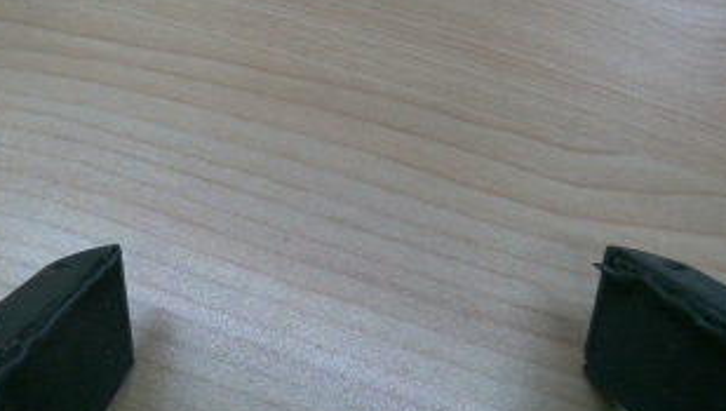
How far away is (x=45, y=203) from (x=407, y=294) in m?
0.083

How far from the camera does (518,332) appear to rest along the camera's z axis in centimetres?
10.4

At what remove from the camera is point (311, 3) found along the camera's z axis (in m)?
0.145

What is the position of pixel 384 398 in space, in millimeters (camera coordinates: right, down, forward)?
(4, 36, 95)

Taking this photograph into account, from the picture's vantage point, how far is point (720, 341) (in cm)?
6.5

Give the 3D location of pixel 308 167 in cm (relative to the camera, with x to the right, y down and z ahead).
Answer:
(-1.3, -0.9, 11.9)

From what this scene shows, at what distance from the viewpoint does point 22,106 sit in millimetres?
121

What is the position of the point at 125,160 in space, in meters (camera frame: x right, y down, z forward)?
(-0.056, -0.011, 0.116)

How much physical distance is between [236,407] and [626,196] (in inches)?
3.80

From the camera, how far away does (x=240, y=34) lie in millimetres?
138

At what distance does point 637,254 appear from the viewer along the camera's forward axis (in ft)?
0.272

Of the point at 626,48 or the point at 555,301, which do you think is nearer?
the point at 555,301

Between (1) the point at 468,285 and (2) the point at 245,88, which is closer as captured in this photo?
(1) the point at 468,285

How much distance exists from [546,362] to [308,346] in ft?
0.152

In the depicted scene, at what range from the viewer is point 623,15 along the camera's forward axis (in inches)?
5.91

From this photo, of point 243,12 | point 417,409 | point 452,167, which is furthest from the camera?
point 243,12

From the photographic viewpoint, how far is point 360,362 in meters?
0.098

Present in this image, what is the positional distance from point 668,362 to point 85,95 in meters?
0.133

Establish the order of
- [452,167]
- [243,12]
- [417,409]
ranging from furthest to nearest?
[243,12] > [452,167] > [417,409]

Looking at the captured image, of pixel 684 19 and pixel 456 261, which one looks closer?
pixel 456 261

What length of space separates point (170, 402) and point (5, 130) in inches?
3.15

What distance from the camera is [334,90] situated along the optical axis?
0.428 ft

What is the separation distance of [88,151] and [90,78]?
0.023 meters
